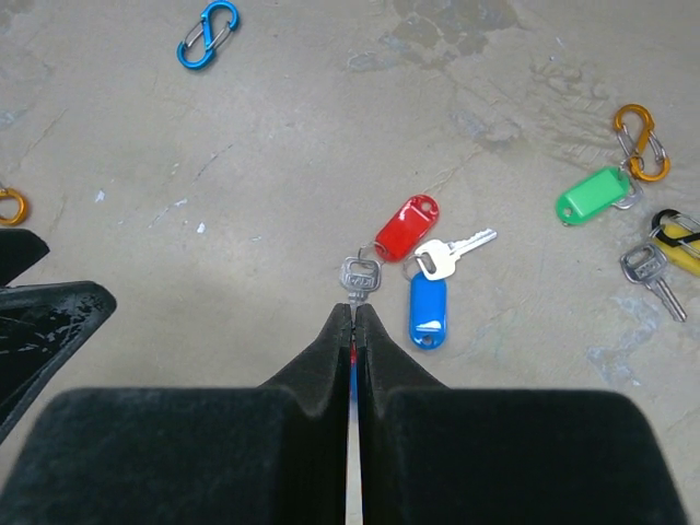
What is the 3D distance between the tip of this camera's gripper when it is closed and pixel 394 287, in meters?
0.122

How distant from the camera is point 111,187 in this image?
27.9cm

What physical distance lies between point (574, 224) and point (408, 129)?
0.121m

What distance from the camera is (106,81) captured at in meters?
0.284

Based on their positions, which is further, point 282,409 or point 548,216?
point 548,216

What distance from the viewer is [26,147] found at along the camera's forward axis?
0.283m

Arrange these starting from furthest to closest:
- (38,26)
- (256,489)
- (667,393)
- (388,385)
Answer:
(38,26) > (667,393) > (388,385) > (256,489)

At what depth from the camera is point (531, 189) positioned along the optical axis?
0.889ft

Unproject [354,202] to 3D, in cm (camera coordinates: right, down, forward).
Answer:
(-0.2, -4.2, 27.4)

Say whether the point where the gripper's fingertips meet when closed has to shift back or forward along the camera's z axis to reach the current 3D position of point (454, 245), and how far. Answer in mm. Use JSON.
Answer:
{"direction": "forward", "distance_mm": 118}

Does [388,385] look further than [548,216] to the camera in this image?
No

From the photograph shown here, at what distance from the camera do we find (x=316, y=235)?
0.273 meters

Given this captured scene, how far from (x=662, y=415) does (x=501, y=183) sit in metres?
0.172

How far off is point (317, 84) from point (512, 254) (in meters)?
0.166

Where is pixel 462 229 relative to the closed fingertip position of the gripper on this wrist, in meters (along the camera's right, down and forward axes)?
(0.067, -0.040, 0.121)

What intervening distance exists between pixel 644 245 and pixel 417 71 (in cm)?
18.0

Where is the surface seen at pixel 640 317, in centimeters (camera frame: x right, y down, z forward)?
(17.5, 3.1, 26.3)

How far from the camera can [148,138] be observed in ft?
0.921

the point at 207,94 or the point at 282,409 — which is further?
the point at 207,94

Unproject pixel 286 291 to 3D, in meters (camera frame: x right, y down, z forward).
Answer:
(-0.045, 0.015, 0.271)

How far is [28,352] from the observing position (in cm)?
12.1

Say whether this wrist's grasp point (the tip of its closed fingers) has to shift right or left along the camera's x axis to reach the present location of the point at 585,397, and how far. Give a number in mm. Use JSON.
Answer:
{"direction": "right", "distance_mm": 19}

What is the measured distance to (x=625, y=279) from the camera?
265mm

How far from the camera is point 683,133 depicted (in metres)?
0.271

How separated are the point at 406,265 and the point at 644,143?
168 millimetres

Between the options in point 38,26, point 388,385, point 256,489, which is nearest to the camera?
point 256,489

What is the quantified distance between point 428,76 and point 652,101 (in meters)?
0.145
